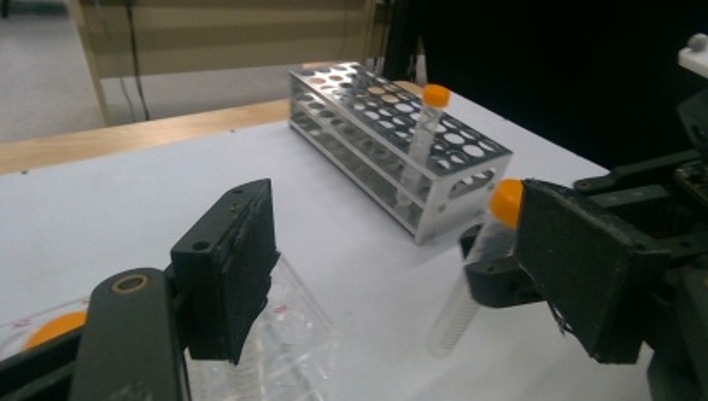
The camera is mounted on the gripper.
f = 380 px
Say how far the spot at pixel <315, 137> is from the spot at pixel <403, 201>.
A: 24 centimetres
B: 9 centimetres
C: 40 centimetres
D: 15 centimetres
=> D: 15 centimetres
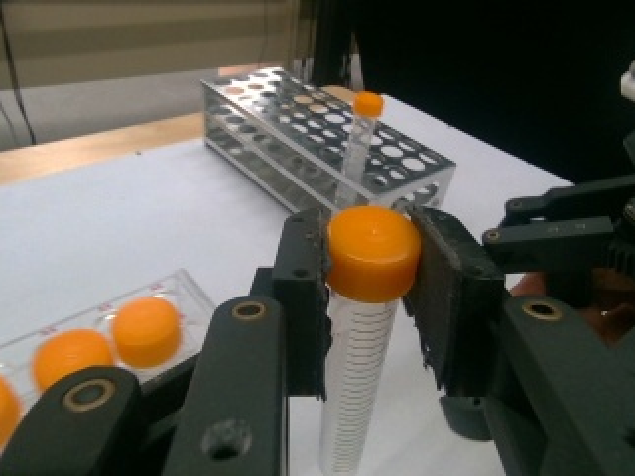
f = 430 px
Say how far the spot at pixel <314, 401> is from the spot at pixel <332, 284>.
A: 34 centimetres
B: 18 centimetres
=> B: 18 centimetres
